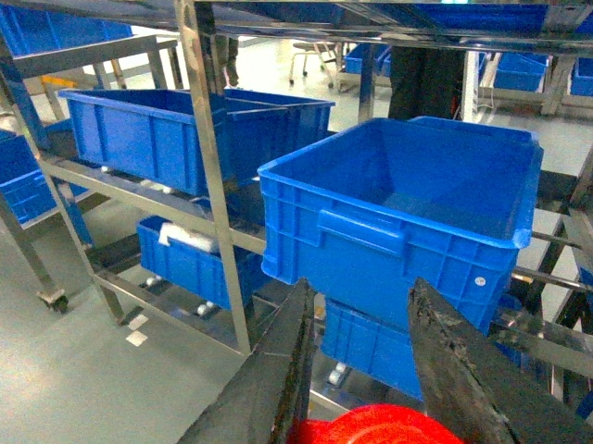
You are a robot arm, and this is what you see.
please estimate depth for the surface at (42, 132)
Report lengths in centimetres. Round it. Return JSON. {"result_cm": 97}
Tell me the distance from the viewpoint to the surface at (135, 45). Report lengths in centimetres. Round it. Return JSON. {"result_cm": 143}
How far from the camera would you say the surface at (554, 19) is? Report lengths in centimetres. Round it. Return JSON. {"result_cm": 43}
Report the point-to-point distance between the surface at (42, 132) and the surface at (68, 302). Report lengths in centimetres. Round it. Return JSON. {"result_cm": 77}
Need depth of the surface at (573, 202) from the camera. Report lengths in centimetres. Round it. Return JSON. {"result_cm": 101}
what depth is the surface at (534, 423) at
Report lengths in centimetres. Round it. Return JSON. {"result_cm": 6}
Tell me the distance from the camera to the surface at (68, 302). Report lengths in centimetres. Round it. Return JSON. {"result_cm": 146}
Compute the depth of the surface at (569, 179) in camera coordinates. Report lengths in centimetres. Round it. Return JSON. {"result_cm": 104}
